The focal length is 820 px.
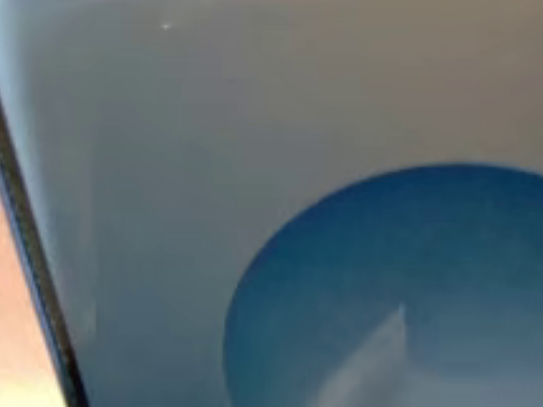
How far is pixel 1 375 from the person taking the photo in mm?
324

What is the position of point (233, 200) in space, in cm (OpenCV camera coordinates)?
(-0.3, 0.0, 7.1)

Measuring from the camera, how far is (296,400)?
7.7cm

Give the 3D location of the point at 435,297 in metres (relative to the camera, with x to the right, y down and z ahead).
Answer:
(0.014, 0.008, 0.070)

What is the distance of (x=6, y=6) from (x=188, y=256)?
0.02 meters

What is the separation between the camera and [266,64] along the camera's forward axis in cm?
6.5

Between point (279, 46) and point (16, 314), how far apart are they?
25.5 cm

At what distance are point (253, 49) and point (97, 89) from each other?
0.01m

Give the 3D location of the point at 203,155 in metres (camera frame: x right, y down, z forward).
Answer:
(-0.005, -0.004, 0.070)

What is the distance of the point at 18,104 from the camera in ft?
0.24

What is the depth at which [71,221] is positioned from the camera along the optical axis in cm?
7.5

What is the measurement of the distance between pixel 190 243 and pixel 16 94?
1.7 cm

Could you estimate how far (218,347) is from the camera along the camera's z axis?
7.7 cm

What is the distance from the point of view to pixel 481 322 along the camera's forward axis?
2.75 inches

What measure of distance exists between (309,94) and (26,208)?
27mm

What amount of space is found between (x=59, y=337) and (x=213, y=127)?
0.087 ft

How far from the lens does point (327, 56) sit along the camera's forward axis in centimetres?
6.4

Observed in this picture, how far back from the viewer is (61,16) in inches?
2.68
